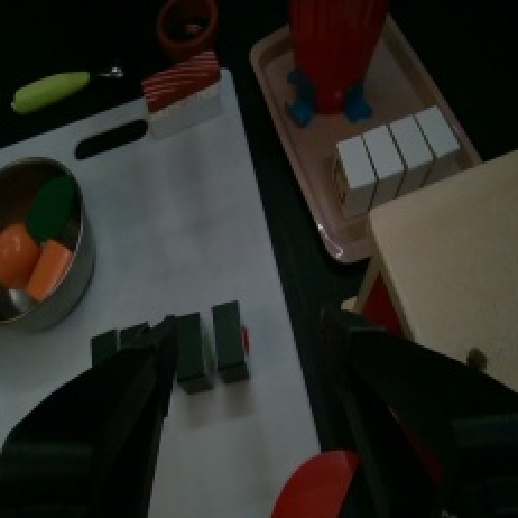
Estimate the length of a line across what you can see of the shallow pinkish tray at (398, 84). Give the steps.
Physical span: about 15.1 cm
Opposite edges: (290, 163), (431, 79)
Span in pixels = sqrt((431 - 290)^2 + (163 - 79)^2) = 164 px
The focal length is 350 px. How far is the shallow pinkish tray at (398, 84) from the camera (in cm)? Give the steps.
Distance = focal length * physical span / span in pixels = 350 * 15.1 / 164 = 32.2 cm
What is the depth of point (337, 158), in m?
0.301
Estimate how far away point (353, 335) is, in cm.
11.5
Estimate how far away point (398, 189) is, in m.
0.292
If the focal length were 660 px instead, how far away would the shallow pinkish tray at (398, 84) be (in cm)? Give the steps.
Distance = focal length * physical span / span in pixels = 660 * 15.1 / 164 = 60.8 cm
